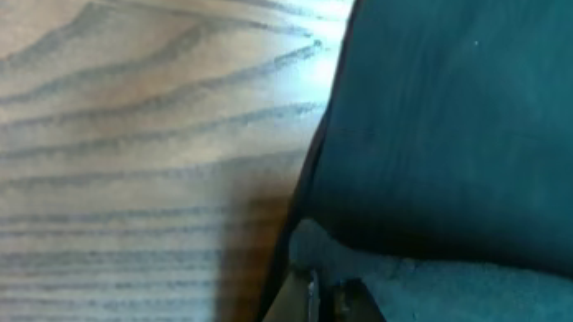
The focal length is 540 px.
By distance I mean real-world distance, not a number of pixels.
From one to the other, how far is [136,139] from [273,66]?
46mm

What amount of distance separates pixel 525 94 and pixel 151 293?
130mm

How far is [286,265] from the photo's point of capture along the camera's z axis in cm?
17.3

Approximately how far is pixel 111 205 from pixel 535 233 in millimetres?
134

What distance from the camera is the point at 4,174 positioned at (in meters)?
0.16

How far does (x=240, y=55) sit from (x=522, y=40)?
85 millimetres

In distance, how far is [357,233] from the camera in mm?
170

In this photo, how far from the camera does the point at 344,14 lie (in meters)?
0.16

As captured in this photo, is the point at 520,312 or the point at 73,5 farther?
the point at 520,312

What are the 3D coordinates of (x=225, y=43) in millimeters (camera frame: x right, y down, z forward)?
(-18, -34, 156)

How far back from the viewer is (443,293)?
174mm

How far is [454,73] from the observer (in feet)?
0.51

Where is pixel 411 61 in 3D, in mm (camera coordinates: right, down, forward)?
(38, -30, 156)

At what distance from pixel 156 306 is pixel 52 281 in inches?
1.24

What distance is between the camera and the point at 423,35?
0.15 meters

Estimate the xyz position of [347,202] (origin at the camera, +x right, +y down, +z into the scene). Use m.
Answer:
(0.019, 0.012, 0.167)

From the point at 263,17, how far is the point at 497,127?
0.08m

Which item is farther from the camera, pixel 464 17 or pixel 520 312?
pixel 520 312

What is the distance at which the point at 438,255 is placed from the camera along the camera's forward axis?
0.573 ft

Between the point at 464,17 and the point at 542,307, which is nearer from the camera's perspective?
the point at 464,17

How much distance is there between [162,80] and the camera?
6.23 inches
